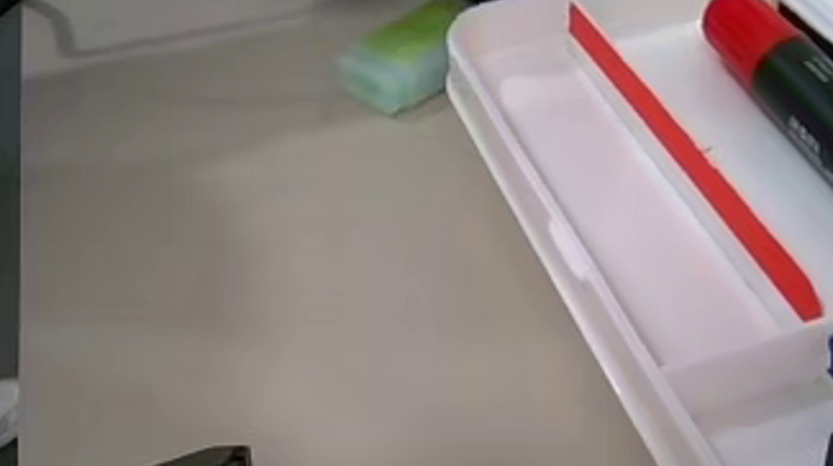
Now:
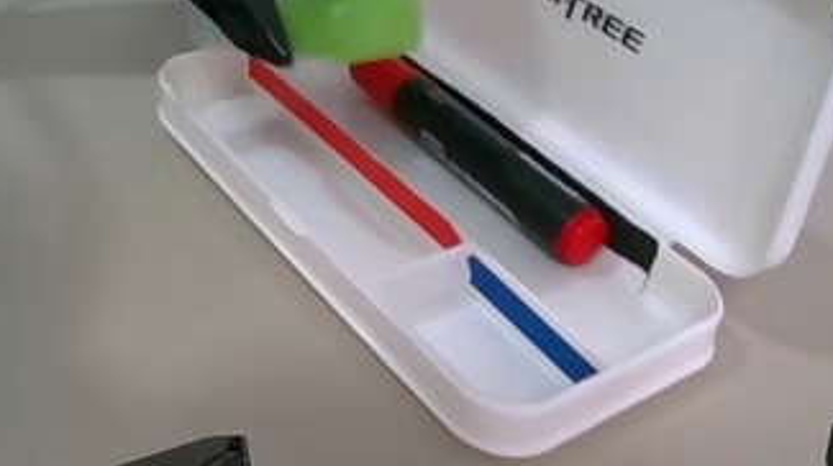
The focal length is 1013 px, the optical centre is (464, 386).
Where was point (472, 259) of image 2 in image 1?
out of view
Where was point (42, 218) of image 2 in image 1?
[282, 217]
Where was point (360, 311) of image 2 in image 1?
[648, 404]
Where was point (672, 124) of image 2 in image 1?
out of view
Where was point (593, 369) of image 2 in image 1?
out of view
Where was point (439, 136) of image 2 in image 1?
[815, 132]
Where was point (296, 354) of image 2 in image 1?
[547, 457]
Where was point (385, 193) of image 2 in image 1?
[722, 216]
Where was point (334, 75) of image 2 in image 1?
[681, 32]
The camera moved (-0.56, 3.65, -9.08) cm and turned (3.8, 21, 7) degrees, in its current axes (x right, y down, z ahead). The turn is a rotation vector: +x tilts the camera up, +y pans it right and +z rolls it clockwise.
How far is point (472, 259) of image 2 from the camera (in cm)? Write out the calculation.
Same point in image 1: out of view, so can't triangulate
Estimated depth ≈ 28.8 cm
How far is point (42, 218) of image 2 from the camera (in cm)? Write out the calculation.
Same point in image 1: (282, 217)
Lens distortion: small
Corrected for the turn = (282, 217) rotated by (-3.8, -21, -7) degrees = (-164, 317)
Parallax in x = -164 - 42 = -206 px
Pixels from centre = -164 - 464 = -628 px
Depth = (focal length × move right - pixels from centre × move ahead) / parallax = (1013 × (-0.56) - (-628) × (-9.08)) / (-206) = (-567.28 - 5702.24) / (-206) = -6269.52 / (-206) = 30.4 cm
